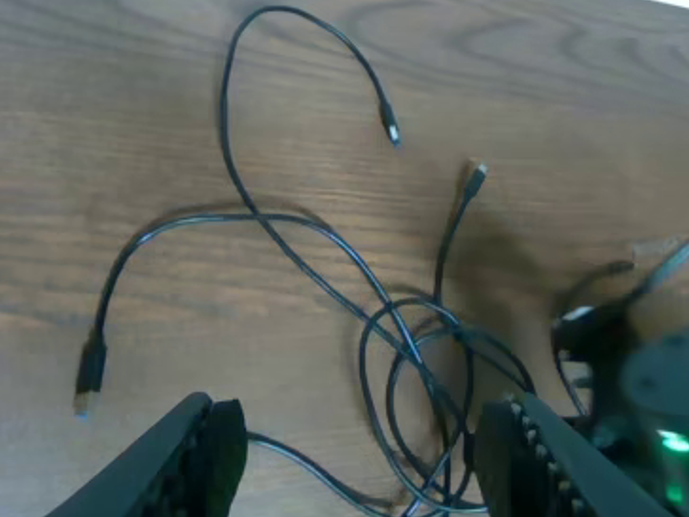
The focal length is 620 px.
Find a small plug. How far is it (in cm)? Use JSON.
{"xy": [91, 364], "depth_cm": 35.9}
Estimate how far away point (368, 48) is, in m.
0.528
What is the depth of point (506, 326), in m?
0.484
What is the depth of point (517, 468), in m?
0.070
